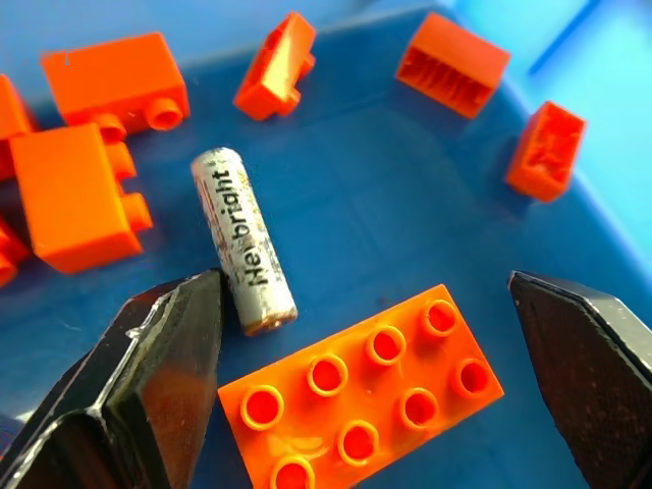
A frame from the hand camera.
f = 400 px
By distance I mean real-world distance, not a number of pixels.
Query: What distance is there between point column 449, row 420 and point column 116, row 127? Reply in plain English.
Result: 11.4 centimeters or so.
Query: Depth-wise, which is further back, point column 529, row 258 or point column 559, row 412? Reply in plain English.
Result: Point column 529, row 258 is deeper.
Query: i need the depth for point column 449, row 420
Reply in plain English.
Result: 9.3 centimeters, roughly.
